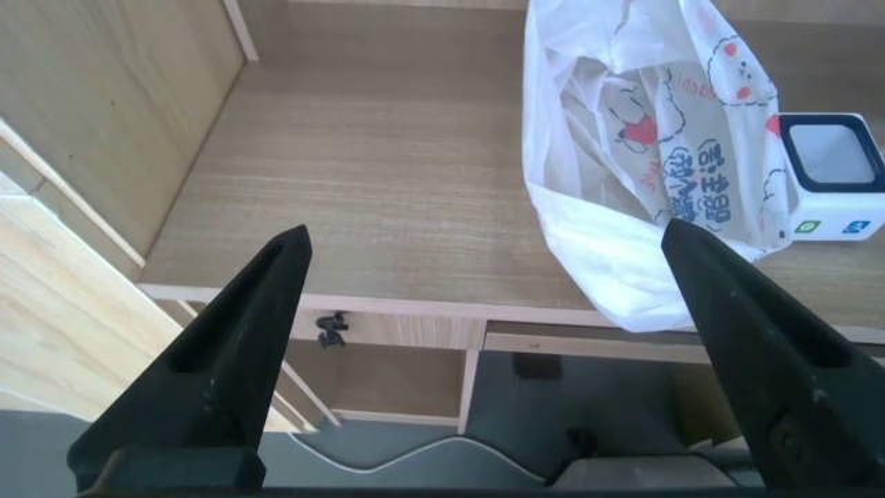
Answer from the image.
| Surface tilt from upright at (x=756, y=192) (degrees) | 14° |
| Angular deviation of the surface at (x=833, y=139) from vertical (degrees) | 81° |
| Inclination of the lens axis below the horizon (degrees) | 56° |
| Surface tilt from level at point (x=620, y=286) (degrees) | 66° |
